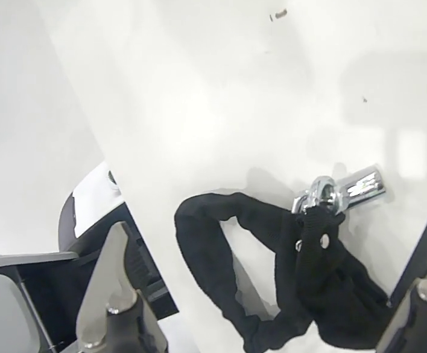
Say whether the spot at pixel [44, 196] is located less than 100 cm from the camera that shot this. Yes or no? no
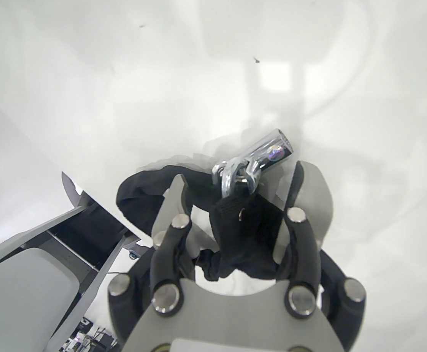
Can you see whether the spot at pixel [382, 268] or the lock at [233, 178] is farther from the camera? the spot at pixel [382, 268]
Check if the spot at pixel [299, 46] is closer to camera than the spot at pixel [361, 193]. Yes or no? yes
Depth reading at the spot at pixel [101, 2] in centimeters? 9.9 cm
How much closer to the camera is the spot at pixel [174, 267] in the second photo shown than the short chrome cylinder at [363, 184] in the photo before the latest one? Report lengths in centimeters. 8.3 cm
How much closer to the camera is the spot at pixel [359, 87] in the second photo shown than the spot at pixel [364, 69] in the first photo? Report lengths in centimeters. 7.1 cm
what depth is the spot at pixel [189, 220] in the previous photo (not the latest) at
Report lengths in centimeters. 20.6 cm
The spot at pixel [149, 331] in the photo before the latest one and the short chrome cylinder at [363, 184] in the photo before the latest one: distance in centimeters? 13.5 cm
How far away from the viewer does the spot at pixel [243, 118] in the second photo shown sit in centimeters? 10.7 cm
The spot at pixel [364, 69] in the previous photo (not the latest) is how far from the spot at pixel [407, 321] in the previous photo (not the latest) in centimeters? 13.3 cm
